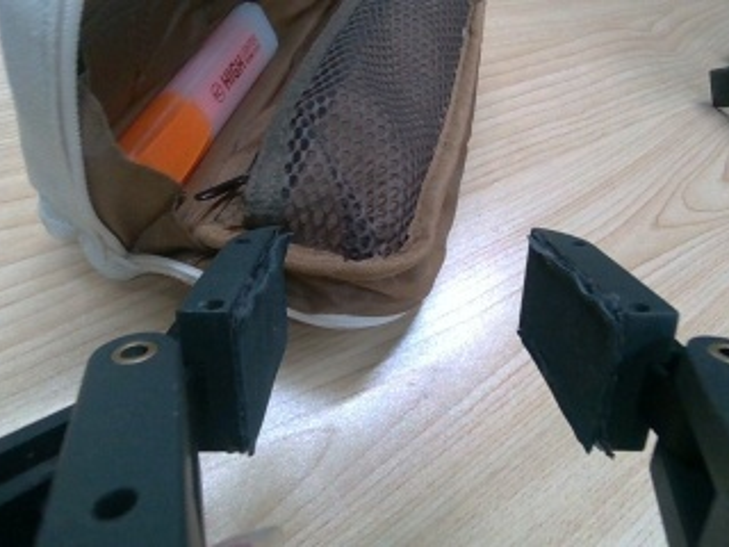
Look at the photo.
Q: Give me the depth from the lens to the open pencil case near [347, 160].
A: The camera is separated from the open pencil case near [347, 160] by 14.4 centimeters.
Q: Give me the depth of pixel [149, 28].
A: The camera is separated from pixel [149, 28] by 15.4 centimeters.
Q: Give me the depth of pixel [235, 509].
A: The camera is separated from pixel [235, 509] by 13.1 centimeters.
